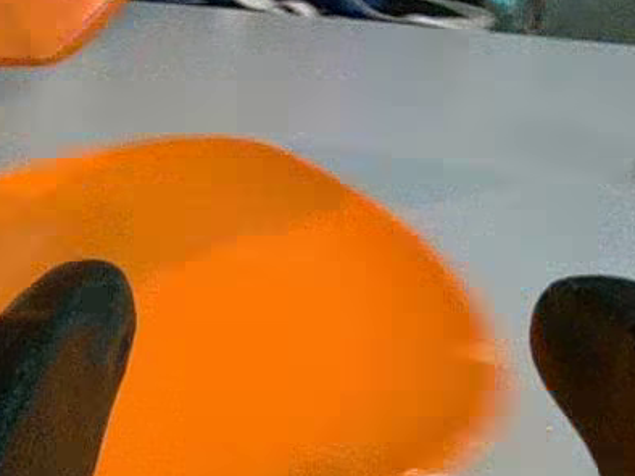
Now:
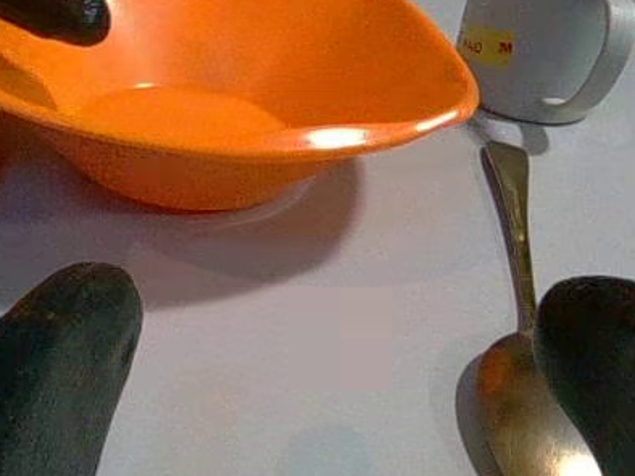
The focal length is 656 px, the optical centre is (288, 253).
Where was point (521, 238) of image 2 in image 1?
out of view
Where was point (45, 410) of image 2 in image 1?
on the gripper
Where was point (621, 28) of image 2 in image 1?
out of view
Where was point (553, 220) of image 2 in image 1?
out of view
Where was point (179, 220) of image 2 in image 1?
hidden
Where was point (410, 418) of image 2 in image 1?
out of view
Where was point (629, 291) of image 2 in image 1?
on the gripper
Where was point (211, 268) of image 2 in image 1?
out of view
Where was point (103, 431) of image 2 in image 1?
on the gripper
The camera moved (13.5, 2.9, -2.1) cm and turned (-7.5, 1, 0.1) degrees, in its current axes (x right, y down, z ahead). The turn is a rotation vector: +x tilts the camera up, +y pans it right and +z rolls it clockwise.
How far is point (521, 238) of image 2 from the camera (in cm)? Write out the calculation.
In image 1: out of view, so can't triangulate
Estimated depth ≈ 23.0 cm
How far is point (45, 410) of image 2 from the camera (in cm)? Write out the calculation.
In image 1: it moves with the camera, so can't triangulate
Estimated depth ≈ 6.9 cm
